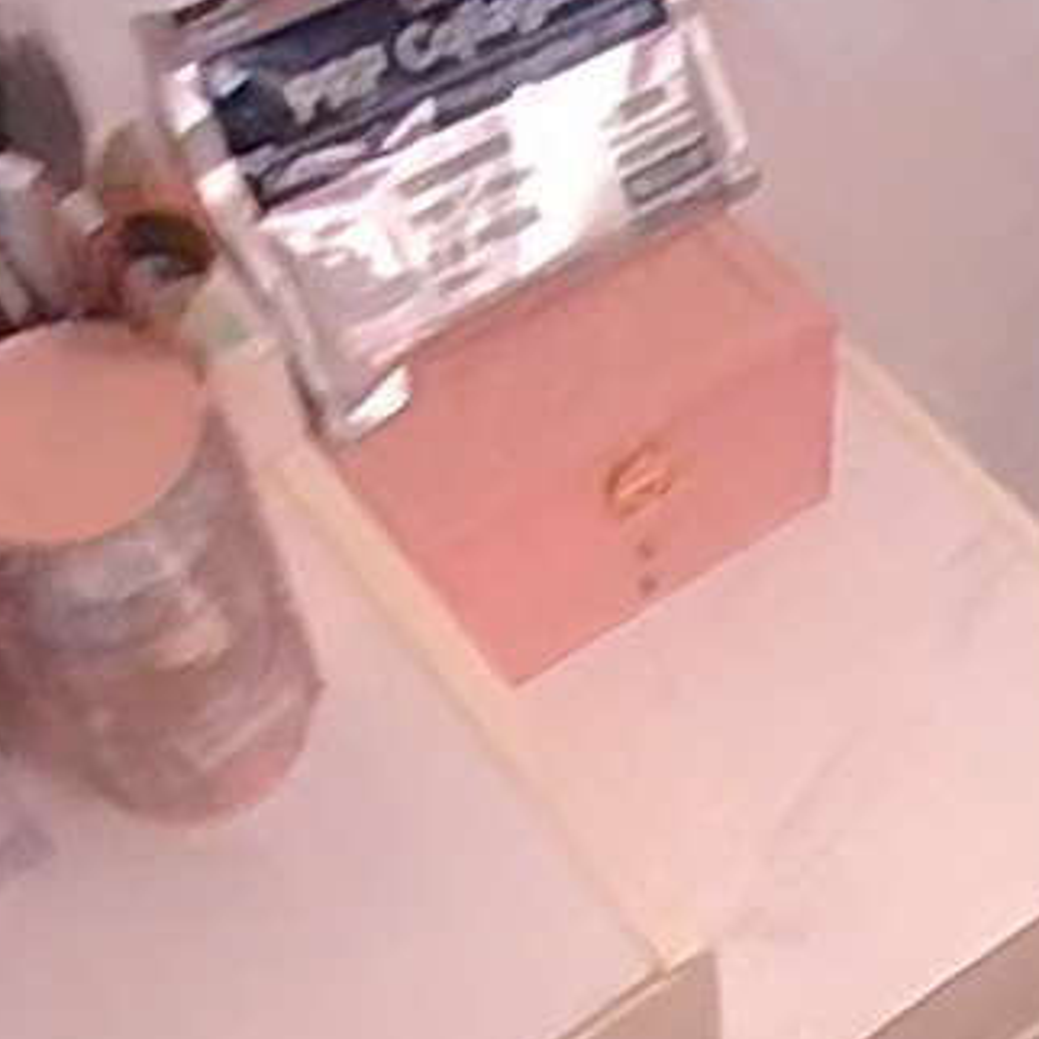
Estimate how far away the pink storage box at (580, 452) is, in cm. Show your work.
Edge pixels: (400, 557), (821, 303)
Physical size ≈ 23.0 cm
Size in pixels = √((821 - 400)² + (557 - 303)²) = 492 px
Focal length ≈ 1920 px
Distance = focal length × physical size / size in pixels = 1920 × 23.0 / 492 = 89.8 cm
